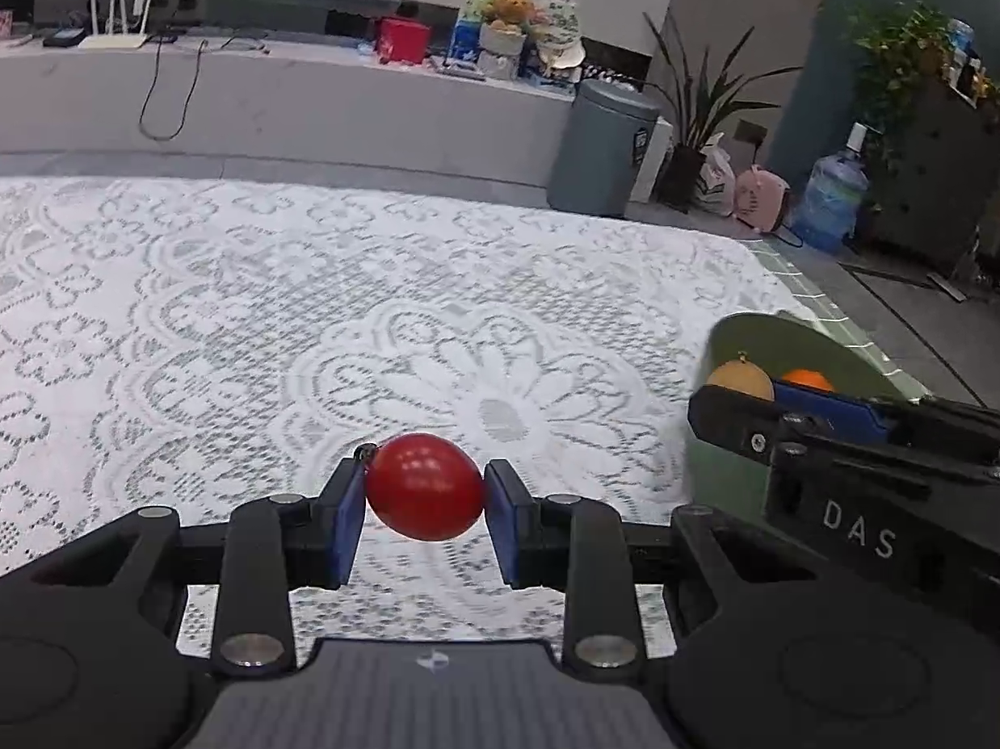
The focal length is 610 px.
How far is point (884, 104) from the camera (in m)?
2.00
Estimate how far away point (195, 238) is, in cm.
45.6
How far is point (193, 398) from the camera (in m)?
0.32
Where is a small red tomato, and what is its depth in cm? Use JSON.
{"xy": [424, 485], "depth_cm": 14.2}
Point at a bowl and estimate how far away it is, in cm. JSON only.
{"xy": [792, 342], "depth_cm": 37.1}
